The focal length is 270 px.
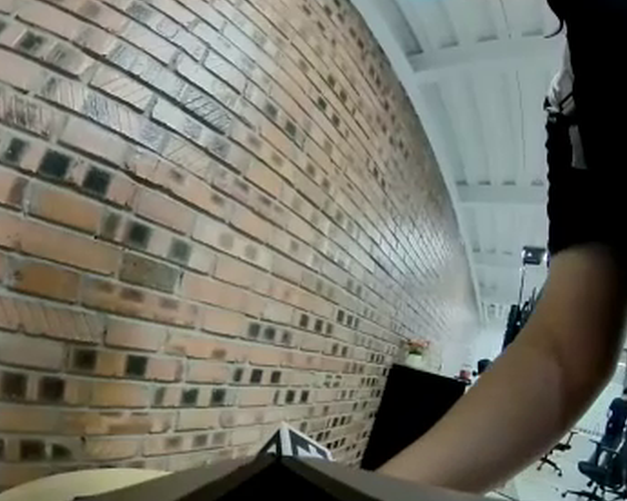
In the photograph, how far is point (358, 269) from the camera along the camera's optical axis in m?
1.12

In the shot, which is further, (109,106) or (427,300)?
(427,300)

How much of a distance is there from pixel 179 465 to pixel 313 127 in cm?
102.8

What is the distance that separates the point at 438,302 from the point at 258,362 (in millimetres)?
2141

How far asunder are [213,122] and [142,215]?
0.27m

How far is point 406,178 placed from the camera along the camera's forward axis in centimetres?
155.7

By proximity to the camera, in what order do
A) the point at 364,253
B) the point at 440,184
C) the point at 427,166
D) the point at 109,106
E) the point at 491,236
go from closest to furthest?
the point at 109,106 → the point at 364,253 → the point at 427,166 → the point at 440,184 → the point at 491,236

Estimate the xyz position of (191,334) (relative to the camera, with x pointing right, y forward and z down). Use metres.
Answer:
(-0.260, 0.527, 0.173)

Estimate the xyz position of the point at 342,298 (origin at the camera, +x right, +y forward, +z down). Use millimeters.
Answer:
(111, 1025, 177)

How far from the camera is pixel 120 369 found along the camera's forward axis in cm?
39.8

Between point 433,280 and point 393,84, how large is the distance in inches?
55.70

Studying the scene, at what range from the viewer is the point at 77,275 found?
361 mm

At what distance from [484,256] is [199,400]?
460.8 cm

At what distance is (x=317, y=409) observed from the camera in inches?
36.13

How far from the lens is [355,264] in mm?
1099

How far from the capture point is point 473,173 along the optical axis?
2.98 meters

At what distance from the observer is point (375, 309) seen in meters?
1.27

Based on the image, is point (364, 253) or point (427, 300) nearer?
point (364, 253)

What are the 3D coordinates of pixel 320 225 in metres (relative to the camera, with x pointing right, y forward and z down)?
(0.023, 0.903, -0.079)

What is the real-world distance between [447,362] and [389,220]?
2.21m

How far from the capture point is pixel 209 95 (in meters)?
0.58

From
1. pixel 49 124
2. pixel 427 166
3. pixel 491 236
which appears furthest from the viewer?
pixel 491 236

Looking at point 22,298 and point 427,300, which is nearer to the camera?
point 22,298
